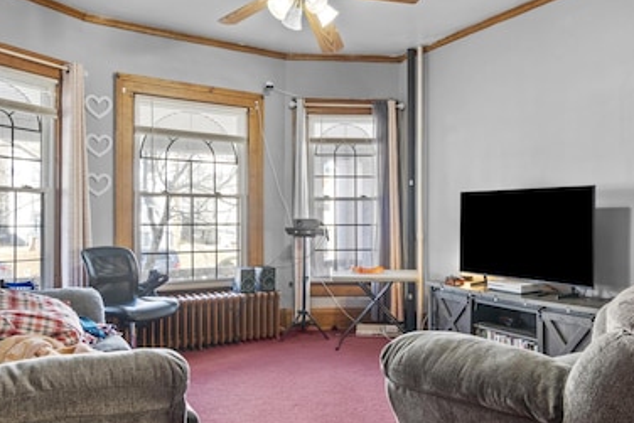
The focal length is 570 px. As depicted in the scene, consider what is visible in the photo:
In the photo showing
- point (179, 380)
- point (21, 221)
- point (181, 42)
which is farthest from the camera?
point (181, 42)

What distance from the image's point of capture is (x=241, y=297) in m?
5.09

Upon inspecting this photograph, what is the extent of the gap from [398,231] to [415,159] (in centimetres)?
71

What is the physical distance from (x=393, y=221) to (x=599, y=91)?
2.25 metres

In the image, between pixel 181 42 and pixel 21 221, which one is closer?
pixel 21 221

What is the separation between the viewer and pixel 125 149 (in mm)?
4912

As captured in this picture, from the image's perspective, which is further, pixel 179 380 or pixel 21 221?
pixel 21 221

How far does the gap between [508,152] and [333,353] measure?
7.06 ft

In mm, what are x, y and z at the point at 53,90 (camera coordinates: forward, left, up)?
(4502, 2009, 927)

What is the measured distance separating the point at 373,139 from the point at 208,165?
1.62m

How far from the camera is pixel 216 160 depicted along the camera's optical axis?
5.44 metres

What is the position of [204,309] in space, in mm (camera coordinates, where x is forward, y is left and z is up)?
(4900, 943, -833)

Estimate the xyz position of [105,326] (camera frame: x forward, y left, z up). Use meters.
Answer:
(3.38, 1.22, -0.67)

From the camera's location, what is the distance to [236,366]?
4.29 m

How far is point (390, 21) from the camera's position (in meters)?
4.71

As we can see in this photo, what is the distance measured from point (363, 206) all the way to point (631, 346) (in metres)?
4.54

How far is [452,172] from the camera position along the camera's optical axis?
503cm

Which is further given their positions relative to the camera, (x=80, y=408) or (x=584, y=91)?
(x=584, y=91)

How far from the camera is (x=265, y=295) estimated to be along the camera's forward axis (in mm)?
5182

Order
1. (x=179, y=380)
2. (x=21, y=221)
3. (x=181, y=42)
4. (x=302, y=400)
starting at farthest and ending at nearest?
(x=181, y=42) → (x=21, y=221) → (x=302, y=400) → (x=179, y=380)

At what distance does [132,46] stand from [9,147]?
4.32 feet

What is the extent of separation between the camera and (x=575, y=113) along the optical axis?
394 centimetres

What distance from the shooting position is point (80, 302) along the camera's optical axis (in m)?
3.57
